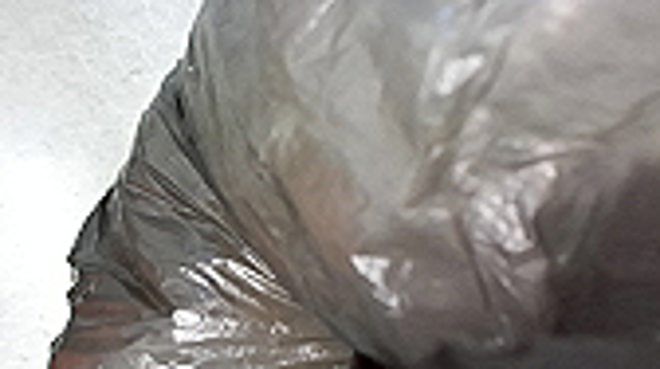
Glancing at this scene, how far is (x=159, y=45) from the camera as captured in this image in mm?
611

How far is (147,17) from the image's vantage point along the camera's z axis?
2.003ft

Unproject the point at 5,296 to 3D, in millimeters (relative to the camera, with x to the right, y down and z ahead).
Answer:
(-491, 170, 539)

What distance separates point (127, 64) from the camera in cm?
59.7

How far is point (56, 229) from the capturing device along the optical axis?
56.4 centimetres

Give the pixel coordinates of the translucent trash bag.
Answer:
(394,198)

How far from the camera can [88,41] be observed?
1.906ft

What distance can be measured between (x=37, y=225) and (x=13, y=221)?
0.031 m

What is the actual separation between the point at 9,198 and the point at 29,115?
0.428ft

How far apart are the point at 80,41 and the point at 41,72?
77 millimetres

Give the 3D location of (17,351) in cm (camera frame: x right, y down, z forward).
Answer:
(-47.1, 25.2, 53.6)

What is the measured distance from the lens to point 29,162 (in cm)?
55.2

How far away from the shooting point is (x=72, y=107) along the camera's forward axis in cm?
57.1

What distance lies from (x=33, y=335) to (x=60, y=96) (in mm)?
377

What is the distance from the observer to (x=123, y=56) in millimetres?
595
